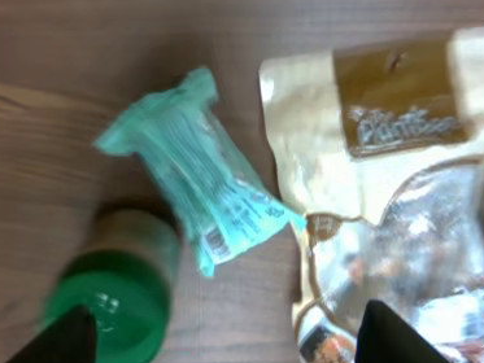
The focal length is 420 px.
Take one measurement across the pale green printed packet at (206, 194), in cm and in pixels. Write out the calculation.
Physical size ≈ 11.5 cm
Opposite edges: (145, 96), (243, 252)
Size in pixels = √((243 - 145)² + (252 - 96)²) = 184 px
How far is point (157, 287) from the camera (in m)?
0.219
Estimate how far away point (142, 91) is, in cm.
26.2
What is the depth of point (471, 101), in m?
0.246
